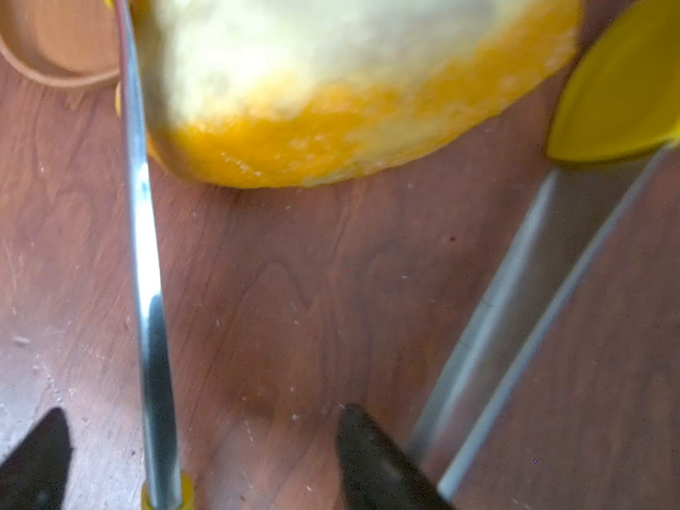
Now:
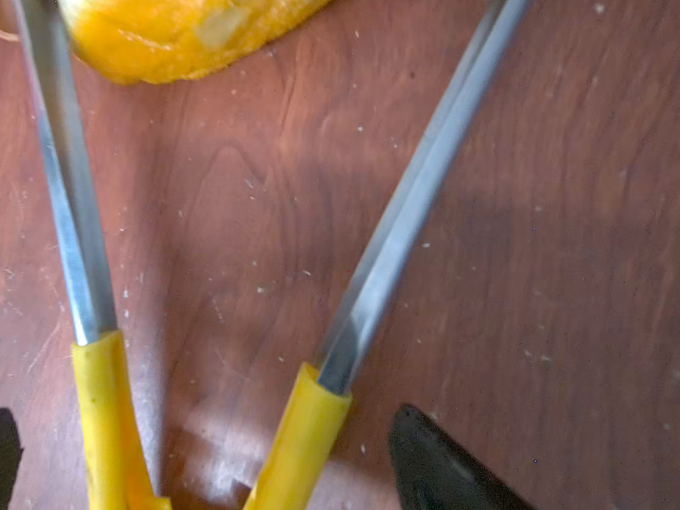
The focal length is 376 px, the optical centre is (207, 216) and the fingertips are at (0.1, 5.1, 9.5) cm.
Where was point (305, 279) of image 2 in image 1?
[340, 412]
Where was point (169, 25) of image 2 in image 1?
[281, 167]
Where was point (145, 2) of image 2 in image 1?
[272, 146]
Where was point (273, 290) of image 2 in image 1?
[308, 418]
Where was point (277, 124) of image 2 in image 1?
[328, 252]
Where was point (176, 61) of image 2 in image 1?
[258, 182]
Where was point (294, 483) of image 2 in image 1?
out of view
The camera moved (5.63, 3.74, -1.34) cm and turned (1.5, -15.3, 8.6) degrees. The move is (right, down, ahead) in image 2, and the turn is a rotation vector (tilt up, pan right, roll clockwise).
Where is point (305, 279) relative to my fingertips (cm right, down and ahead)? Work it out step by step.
Same point in image 1: (340, 412)
Lens distortion: small
With the camera's turn undone = (340, 412) rotated by (-1.5, 15.3, -8.6) degrees = (507, 423)
Parallax in x = 507 - 305 = 202 px
Pixels from centre = 507 - 207 = 300 px
Depth = (focal length * move right - pixels from centre * move ahead) / parallax = (376 * 5.63 - 300 * (-1.34)) / 202 = (2116.88 - (-402)) / 202 = 2518.88 / 202 = 12.5 cm
Right of the camera = (x - centre x) * depth / focal length = (305 - 207) * 12.5 / 376 = 3.3 cm
Down from the camera = (y - centre y) * depth / focal length = (279 - 216) * 12.5 / 376 = 2.1 cm
From the fingertips = (right, down, depth) - fingertips = (3.3, 2.1, 12.5) - (0.1, 5.1, 9.5) = (3.2, -3.0, 3.0) cm
Between the fingers? no
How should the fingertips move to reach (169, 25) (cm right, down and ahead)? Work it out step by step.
Same point in image 1: (281, 167)
Lens distortion: small
With the camera's turn undone = (281, 167) rotated by (-1.5, 15.3, -8.6) degrees = (384, 154)
Parallax in x = 384 - 169 = 215 px
Pixels from centre = 384 - 207 = 177 px
Depth = (focal length * move right - pixels from centre * move ahead) / parallax = (376 * 5.63 - 177 * (-1.34)) / 215 = (2116.88 - (-237.18)) / 215 = 2354.06 / 215 = 10.9 cm
Right of the camera ≈ -1.1 cm
Down from the camera ≈ -5.2 cm
From the fingertips = (right, down, depth) - fingertips = (-1.1, -5.2, 10.9) - (0.1, 5.1, 9.5) = (-1.2, -10.3, 1.4) cm
Between the fingers? no
